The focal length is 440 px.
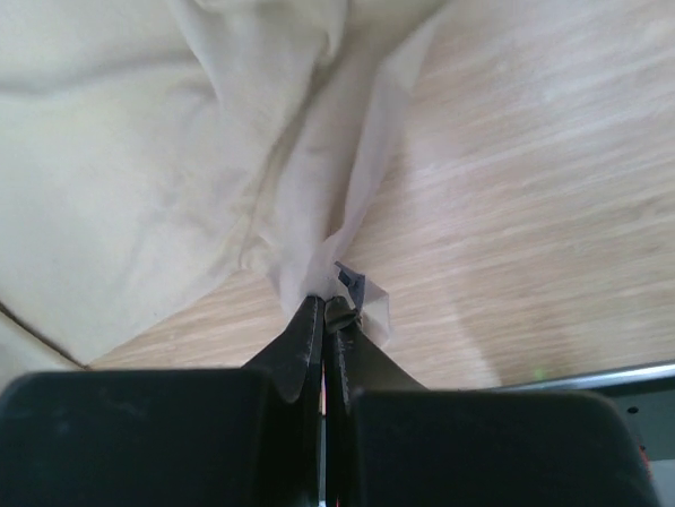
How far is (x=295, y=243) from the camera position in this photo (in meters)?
0.283

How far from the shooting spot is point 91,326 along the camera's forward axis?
0.363 meters

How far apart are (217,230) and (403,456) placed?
0.277m

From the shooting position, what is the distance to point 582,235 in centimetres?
25.2

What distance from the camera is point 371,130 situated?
0.792ft

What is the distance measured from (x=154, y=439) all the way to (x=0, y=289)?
1.388ft

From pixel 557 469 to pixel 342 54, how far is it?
0.228 metres

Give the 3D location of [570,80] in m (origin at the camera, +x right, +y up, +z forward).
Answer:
(0.113, 0.084, 0.214)

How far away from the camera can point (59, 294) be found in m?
0.351

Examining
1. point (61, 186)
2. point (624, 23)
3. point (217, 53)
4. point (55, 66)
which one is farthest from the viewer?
point (61, 186)

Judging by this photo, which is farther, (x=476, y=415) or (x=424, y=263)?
(x=424, y=263)

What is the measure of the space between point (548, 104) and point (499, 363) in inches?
6.89

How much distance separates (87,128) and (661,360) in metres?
0.394

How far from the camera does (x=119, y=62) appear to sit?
24.8cm

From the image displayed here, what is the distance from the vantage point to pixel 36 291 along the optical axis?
0.354 metres

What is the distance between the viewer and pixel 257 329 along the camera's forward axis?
1.091 feet

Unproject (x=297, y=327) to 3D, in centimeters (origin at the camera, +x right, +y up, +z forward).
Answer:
(-1.0, -1.9, 11.2)

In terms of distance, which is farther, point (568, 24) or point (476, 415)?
point (568, 24)

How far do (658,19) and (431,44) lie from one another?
3.89 inches

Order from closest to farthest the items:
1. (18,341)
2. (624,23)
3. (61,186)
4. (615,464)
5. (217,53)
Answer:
(615,464)
(624,23)
(217,53)
(61,186)
(18,341)

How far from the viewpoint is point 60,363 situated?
39.2 centimetres

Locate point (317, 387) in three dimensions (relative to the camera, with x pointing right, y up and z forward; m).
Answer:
(-0.004, -0.025, 0.083)

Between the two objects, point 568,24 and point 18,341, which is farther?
point 18,341
